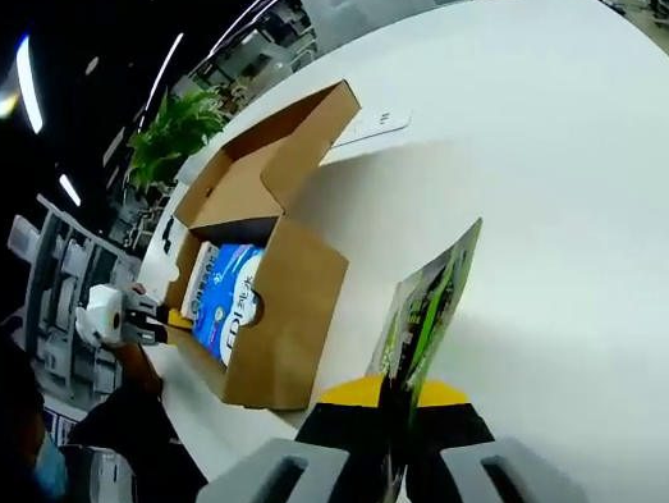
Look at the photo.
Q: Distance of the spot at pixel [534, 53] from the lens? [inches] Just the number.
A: 8.7
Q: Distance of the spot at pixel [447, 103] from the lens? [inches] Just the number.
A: 11.0
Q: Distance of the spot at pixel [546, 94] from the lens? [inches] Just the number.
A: 7.5
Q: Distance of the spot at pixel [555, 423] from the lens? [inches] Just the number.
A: 3.9
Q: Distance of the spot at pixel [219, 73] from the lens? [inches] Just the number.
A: 180.1
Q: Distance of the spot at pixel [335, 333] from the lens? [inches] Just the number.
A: 9.5
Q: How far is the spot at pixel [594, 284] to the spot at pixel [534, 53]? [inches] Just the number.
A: 13.5
